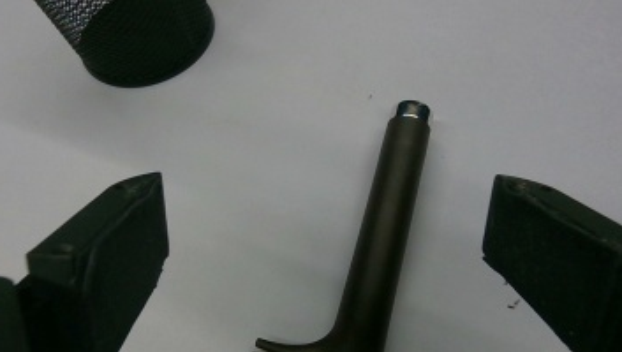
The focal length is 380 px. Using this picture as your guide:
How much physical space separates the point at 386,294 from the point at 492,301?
44mm

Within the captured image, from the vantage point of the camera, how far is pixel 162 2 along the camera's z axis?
7.13 inches

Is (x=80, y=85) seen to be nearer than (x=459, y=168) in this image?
No

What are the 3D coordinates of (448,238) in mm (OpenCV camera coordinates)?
(57, 26, 162)

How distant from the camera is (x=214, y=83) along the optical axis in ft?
0.68

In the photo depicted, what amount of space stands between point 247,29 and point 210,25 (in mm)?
22

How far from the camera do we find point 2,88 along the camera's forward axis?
8.50 inches

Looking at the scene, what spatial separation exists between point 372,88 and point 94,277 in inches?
6.59

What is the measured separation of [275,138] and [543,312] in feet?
0.44

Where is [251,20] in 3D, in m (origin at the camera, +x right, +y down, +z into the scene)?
(-0.037, -0.095, 0.230)

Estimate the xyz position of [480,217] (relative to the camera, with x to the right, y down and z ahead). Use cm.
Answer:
(7.1, 1.7, 16.6)

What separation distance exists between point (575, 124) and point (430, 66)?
72mm

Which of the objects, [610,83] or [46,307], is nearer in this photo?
[46,307]

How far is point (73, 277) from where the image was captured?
0.06 meters

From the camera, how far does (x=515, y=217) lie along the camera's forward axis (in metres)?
0.09

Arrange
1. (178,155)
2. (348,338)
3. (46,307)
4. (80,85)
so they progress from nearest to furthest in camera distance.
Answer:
(46,307) → (348,338) → (178,155) → (80,85)

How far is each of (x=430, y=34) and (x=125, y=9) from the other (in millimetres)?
159

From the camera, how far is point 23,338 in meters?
0.05

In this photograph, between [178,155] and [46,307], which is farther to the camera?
[178,155]

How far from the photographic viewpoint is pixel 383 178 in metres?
0.16

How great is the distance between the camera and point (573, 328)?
0.245 ft

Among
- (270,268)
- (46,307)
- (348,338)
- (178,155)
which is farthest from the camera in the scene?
(178,155)

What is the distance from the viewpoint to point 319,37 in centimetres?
21.9
